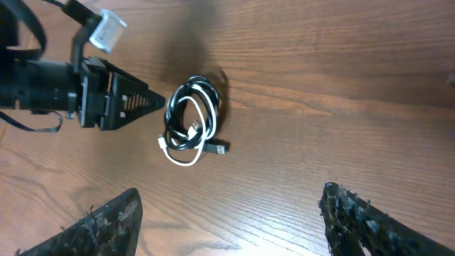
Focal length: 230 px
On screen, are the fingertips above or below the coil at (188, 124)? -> below
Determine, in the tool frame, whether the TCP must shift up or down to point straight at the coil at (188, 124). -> down
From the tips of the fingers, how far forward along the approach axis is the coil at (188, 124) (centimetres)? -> 26.5 centimetres
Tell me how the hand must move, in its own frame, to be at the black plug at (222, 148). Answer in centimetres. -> 0.6 centimetres left, 8.7 centimetres down, 20.4 centimetres forward
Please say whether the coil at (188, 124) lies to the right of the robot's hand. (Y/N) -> N
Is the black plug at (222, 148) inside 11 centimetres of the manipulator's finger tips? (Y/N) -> N
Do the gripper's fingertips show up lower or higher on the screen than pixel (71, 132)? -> lower
